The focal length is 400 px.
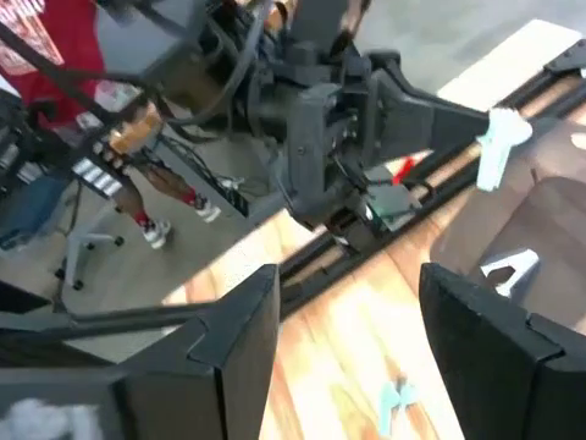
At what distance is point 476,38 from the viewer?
6.379ft

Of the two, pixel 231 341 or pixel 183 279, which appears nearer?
pixel 231 341

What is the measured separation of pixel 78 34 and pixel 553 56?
140.7cm

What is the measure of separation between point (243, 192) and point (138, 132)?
23.96 inches

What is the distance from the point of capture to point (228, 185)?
175.2 cm

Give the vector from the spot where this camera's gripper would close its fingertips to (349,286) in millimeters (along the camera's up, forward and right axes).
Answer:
(-67, 397, 55)

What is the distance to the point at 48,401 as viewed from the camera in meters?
0.035

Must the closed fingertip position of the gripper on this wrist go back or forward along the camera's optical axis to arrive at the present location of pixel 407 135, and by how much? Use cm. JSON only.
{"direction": "forward", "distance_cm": 13.9}

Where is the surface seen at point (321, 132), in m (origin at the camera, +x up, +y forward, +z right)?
(0.043, 0.194, 0.014)

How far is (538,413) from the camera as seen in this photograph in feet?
0.185

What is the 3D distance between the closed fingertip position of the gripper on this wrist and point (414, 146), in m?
0.167

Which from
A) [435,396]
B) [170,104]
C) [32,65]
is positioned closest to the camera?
[170,104]

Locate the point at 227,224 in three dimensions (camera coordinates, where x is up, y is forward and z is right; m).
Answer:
(-0.022, 2.148, -0.343)

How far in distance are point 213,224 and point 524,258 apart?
195.8cm

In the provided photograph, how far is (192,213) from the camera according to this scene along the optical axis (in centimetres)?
241.6

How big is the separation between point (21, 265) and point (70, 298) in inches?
41.18

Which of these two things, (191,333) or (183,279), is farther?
(183,279)

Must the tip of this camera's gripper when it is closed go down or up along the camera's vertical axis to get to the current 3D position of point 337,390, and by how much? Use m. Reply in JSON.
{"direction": "down", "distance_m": 0.171}

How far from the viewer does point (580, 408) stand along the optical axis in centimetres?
4.8

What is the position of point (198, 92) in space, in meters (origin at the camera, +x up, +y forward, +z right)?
(0.078, 0.245, -0.057)

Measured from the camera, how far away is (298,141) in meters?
0.201

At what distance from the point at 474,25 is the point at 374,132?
222.3cm

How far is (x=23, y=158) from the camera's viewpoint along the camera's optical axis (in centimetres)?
138.6

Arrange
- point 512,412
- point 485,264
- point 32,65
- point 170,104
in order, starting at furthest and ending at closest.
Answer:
point 32,65 > point 485,264 > point 170,104 > point 512,412

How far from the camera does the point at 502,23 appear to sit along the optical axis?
189.5cm

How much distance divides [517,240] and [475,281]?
6.5cm
